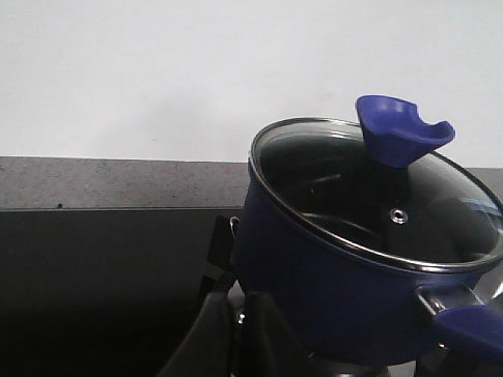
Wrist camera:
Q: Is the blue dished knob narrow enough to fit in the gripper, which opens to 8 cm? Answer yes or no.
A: yes
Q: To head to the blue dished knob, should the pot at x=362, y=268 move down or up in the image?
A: up
